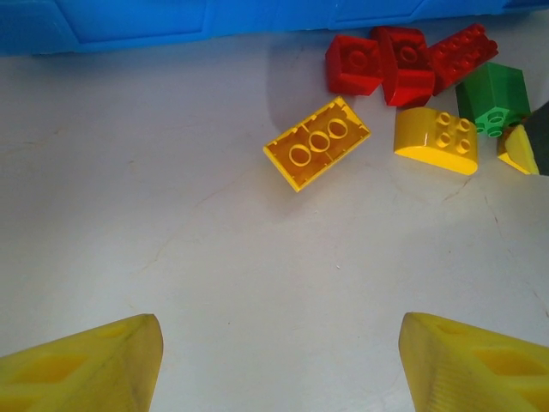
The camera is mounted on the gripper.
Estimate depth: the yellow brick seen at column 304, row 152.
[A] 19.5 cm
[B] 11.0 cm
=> [A]
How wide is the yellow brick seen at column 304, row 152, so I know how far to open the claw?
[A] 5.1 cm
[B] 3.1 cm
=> [B]
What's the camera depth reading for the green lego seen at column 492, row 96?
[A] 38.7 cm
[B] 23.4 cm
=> [B]
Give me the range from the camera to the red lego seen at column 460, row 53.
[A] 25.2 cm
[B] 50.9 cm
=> [A]
